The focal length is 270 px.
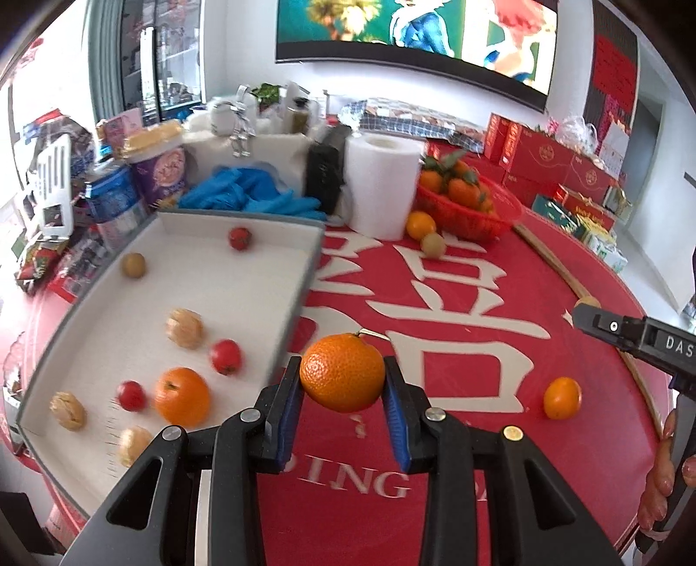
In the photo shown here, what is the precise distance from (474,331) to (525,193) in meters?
1.448

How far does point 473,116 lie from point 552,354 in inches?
73.42

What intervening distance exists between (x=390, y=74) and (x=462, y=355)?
187.6 centimetres

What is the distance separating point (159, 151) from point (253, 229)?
0.480ft

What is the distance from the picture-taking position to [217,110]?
21.9cm

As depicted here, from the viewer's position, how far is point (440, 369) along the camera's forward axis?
0.182 meters

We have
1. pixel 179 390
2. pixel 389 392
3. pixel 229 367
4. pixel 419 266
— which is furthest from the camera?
pixel 419 266

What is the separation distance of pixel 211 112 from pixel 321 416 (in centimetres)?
32.2

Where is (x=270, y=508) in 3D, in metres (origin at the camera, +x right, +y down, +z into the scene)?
(-0.040, 0.119, 0.111)

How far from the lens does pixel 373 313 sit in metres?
0.216

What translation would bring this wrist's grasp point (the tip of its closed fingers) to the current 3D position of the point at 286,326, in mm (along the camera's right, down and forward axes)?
(-33, -17, 29)

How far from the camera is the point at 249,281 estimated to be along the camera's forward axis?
227 millimetres

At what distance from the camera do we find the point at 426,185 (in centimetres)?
29.6

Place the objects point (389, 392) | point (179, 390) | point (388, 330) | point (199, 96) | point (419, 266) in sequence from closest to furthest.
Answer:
1. point (389, 392)
2. point (179, 390)
3. point (388, 330)
4. point (419, 266)
5. point (199, 96)

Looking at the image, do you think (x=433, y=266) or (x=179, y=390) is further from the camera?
(x=433, y=266)

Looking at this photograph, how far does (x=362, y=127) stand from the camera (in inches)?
50.50

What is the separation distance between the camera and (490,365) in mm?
185

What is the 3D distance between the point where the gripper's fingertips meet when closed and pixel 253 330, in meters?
0.091

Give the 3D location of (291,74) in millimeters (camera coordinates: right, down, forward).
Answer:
(-350, -1536, 1359)

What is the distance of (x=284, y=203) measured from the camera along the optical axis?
26.5cm

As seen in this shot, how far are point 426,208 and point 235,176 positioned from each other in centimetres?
22.4

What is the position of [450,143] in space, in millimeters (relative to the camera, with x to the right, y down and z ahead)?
(635, -900, 1298)

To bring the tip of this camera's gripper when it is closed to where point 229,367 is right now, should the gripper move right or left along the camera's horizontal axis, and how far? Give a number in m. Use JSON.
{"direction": "left", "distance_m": 0.071}

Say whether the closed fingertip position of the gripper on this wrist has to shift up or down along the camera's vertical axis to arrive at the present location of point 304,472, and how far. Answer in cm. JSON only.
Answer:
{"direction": "down", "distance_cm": 6.7}

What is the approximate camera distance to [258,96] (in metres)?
1.355

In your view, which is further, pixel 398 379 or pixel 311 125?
pixel 311 125

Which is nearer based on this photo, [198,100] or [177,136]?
[177,136]
